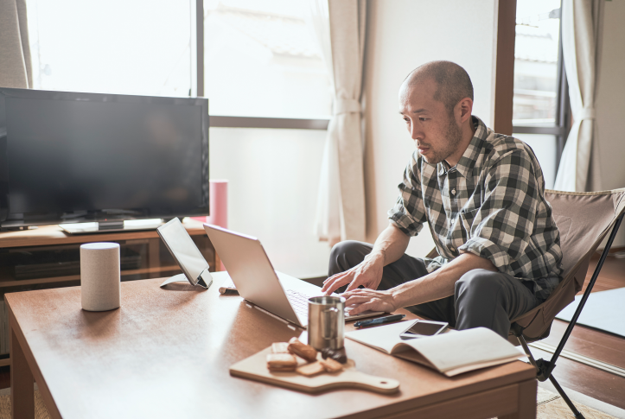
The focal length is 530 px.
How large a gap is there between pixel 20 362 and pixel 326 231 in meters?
2.10

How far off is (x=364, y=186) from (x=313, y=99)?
639 millimetres

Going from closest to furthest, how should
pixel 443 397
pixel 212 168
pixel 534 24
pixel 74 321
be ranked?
pixel 443 397, pixel 74 321, pixel 212 168, pixel 534 24

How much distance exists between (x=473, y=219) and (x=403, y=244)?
10.5 inches

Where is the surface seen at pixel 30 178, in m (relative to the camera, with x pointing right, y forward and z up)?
(-1.19, 2.23, 0.13)

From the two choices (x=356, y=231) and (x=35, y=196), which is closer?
(x=35, y=196)

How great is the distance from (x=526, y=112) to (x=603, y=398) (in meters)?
2.87

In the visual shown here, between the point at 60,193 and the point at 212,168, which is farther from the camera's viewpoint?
the point at 212,168

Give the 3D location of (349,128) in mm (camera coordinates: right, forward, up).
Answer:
(228, 3227, 498)

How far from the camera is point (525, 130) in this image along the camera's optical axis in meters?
4.03

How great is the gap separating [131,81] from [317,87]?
1143 millimetres

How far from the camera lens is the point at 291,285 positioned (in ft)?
4.77

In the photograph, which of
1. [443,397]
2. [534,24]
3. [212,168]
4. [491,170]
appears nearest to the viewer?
[443,397]

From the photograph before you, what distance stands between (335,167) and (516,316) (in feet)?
6.41

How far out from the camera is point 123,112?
7.82ft

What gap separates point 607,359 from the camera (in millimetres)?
2143

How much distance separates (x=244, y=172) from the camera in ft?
10.3

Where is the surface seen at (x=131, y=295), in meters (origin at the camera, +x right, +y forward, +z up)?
(-0.47, 1.36, -0.22)

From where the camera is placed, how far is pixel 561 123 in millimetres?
4312

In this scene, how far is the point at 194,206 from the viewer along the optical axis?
2.61m

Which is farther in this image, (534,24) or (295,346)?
(534,24)

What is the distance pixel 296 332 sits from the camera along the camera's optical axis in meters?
1.06

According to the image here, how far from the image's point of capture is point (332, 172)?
3.19 metres
